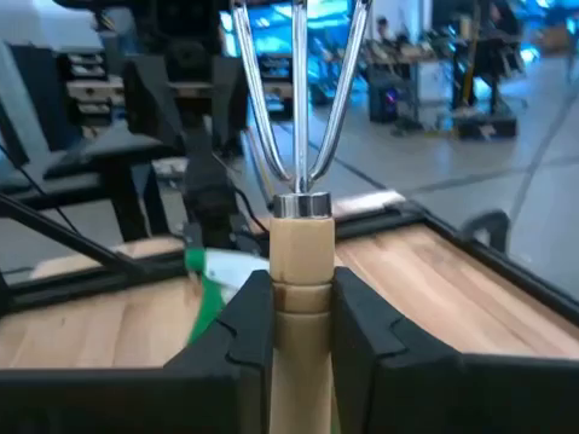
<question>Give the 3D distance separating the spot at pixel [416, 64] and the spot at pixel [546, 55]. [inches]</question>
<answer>approx. 81.8 inches</answer>
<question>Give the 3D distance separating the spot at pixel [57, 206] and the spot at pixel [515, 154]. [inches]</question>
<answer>approx. 141.1 inches</answer>
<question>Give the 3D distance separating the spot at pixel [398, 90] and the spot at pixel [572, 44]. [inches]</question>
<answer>approx. 96.5 inches</answer>
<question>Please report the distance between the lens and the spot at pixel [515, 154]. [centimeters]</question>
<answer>approx. 348.0 centimeters</answer>
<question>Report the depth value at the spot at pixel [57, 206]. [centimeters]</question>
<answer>approx. 97.4 centimeters</answer>
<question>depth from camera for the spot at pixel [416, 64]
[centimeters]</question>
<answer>approx. 446.7 centimeters</answer>
